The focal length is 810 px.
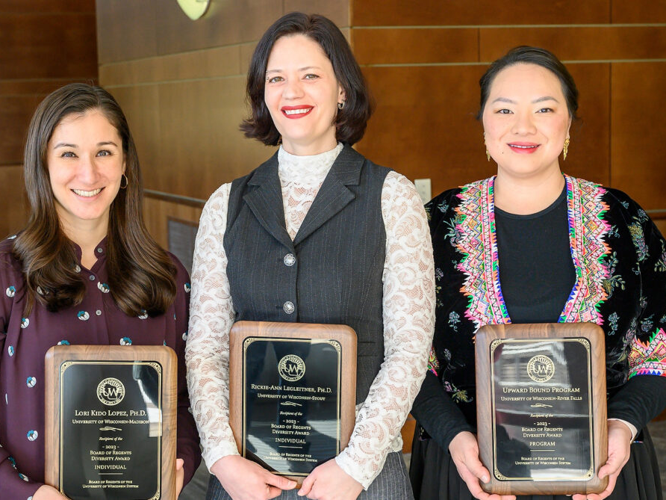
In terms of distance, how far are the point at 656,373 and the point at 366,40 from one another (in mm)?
2282

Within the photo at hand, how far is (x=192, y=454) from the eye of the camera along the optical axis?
186cm

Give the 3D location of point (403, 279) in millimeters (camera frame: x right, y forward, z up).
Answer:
(155, 1785, -66)

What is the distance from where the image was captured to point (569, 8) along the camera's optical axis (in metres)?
4.02

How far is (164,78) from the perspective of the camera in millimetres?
5822

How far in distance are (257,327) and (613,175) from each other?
3.05 m

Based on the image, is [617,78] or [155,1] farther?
[155,1]

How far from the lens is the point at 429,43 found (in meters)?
3.87

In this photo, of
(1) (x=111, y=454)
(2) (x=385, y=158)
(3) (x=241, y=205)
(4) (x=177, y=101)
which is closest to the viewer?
(1) (x=111, y=454)

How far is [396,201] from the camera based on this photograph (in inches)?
72.2

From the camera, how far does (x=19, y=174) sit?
10.1 metres

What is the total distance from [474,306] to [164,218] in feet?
14.5

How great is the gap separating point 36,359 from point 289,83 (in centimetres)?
83

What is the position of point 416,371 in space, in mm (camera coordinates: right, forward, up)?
(182, 1782, -265)

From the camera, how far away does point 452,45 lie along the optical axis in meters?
3.90

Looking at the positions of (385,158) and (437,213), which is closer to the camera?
(437,213)

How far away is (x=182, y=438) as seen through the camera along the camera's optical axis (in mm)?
1865

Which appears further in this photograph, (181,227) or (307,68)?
(181,227)

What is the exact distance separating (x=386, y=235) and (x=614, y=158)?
275 cm

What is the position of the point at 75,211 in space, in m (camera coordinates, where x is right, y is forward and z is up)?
(-0.58, 1.82, 0.09)

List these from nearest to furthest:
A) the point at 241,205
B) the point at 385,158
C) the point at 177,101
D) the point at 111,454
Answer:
the point at 111,454 → the point at 241,205 → the point at 385,158 → the point at 177,101

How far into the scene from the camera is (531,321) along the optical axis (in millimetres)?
1908

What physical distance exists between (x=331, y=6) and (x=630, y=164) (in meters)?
1.75
